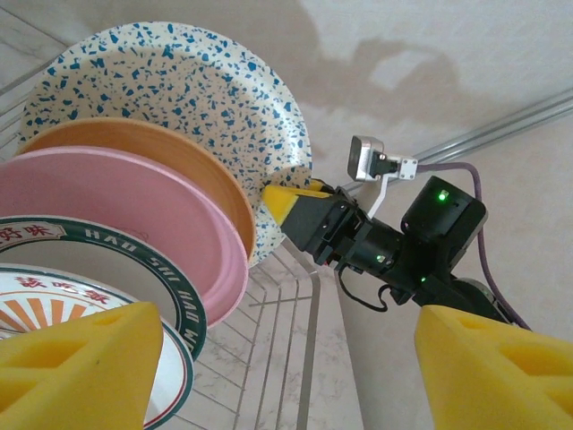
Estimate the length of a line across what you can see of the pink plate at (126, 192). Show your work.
True span ≈ 16.8 cm
Opposite edges: (18, 156), (247, 278)
Apparent span = √((247 − 18)² + (278 − 156)²) = 259 px
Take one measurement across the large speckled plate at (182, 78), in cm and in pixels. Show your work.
True span ≈ 22.8 cm
Opposite edges: (61, 54), (305, 185)
Apparent span = √((305 − 61)² + (185 − 54)²) = 277 px
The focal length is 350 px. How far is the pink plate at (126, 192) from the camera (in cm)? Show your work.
Depth = focal length × true span ÷ apparent span = 350 × 16.8 ÷ 259 = 22.7 cm
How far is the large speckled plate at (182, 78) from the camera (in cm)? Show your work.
Depth = focal length × true span ÷ apparent span = 350 × 22.8 ÷ 277 = 28.8 cm
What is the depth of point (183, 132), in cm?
31.1
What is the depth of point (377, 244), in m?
0.351
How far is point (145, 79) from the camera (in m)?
0.285
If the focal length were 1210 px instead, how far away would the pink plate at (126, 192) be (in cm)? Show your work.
Depth = focal length × true span ÷ apparent span = 1210 × 16.8 ÷ 259 = 78.5 cm
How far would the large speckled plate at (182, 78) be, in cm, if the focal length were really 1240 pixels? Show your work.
Depth = focal length × true span ÷ apparent span = 1240 × 22.8 ÷ 277 = 102.1 cm
